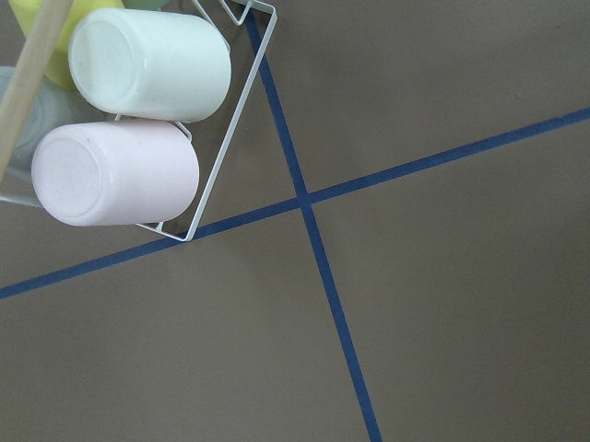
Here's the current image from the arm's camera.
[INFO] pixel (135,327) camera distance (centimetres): 39.7
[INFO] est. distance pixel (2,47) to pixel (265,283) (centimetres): 35.0
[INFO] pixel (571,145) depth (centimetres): 36.9
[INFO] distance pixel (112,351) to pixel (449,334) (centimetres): 30.6
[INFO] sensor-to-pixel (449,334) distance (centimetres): 37.1
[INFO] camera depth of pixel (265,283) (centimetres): 38.8
